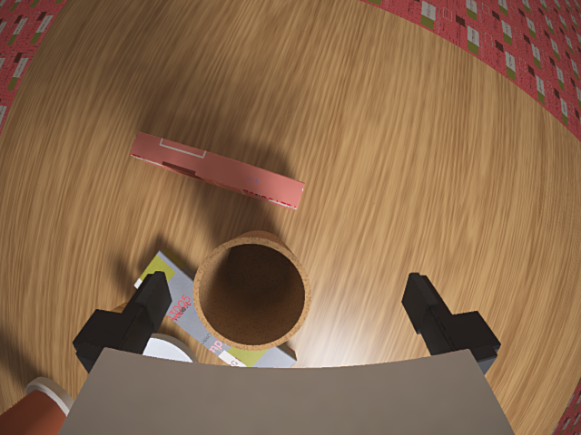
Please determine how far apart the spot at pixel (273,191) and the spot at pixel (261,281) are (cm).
8.4
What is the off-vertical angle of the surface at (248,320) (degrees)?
0
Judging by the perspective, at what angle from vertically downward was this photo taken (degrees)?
5
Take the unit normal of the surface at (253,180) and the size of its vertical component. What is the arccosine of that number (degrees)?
0
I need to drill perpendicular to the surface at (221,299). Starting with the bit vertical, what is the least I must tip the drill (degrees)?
90
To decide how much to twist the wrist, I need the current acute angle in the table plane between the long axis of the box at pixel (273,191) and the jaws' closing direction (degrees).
18
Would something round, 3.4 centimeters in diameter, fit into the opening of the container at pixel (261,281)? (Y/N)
Y.
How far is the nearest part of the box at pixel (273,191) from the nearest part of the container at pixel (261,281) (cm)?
2.5
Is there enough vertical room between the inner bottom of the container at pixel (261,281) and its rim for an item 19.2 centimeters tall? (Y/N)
N.
